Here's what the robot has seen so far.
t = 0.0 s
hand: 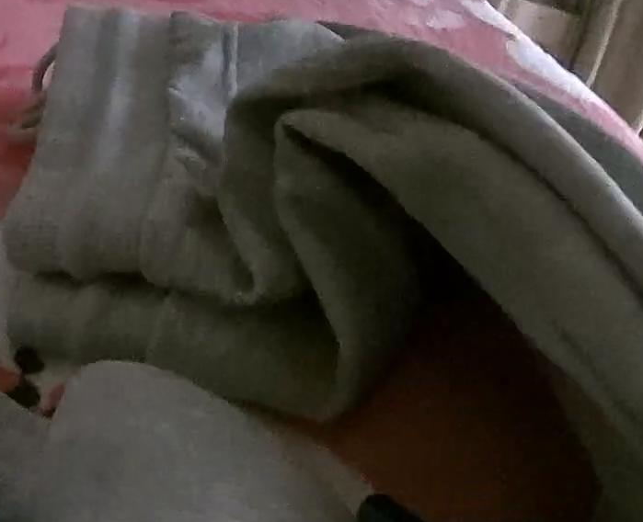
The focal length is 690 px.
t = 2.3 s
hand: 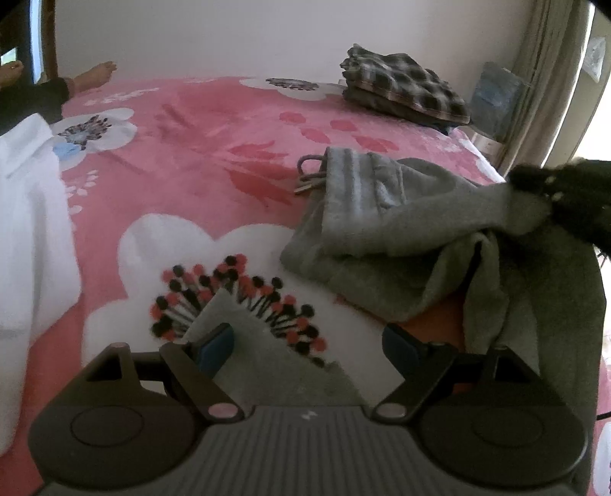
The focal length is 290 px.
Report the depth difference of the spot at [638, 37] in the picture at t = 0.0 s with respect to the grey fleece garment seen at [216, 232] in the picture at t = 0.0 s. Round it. That's about 121 centimetres.
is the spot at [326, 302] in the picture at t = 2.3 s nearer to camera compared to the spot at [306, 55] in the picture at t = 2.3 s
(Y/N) Y
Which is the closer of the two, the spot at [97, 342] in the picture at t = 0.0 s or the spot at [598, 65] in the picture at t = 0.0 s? The spot at [97, 342] in the picture at t = 0.0 s is closest.
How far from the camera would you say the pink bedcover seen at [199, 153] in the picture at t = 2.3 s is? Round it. I'd estimate 32 centimetres.
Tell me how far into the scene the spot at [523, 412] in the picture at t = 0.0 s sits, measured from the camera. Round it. Estimated at 23 centimetres.
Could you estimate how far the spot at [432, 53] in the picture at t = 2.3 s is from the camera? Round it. 107 centimetres or so.
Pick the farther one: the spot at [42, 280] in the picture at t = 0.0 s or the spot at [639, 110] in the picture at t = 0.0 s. The farther one is the spot at [639, 110] in the picture at t = 0.0 s.
